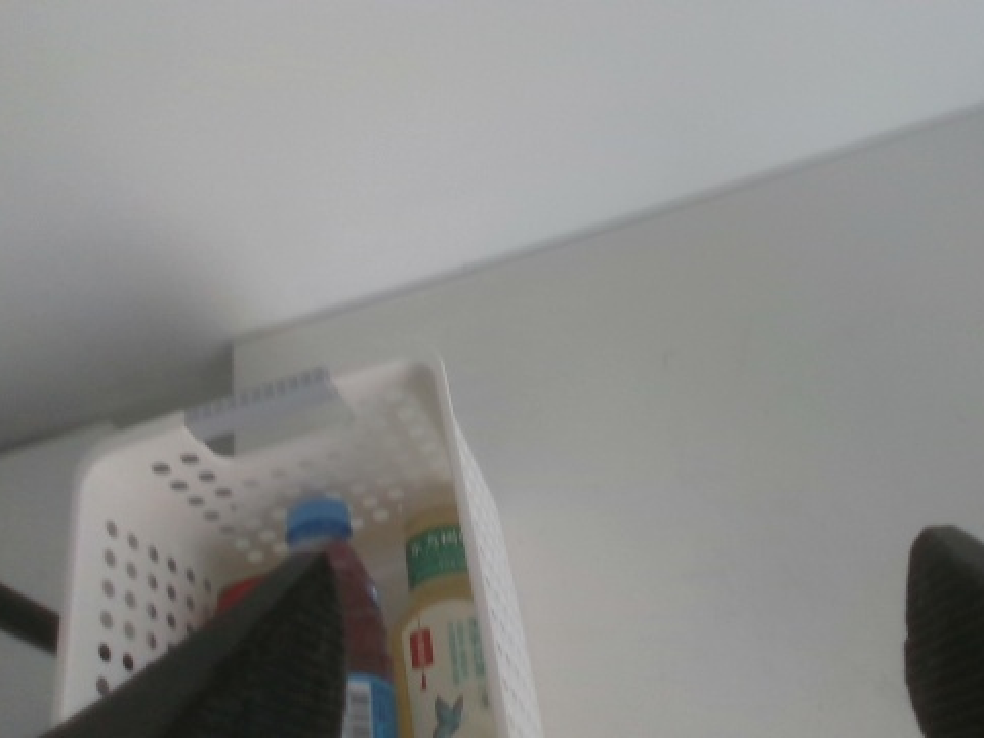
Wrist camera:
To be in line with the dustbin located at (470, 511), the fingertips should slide 61 mm to the left.
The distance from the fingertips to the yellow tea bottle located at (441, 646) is 348 mm.
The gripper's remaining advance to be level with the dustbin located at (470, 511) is 249 mm.
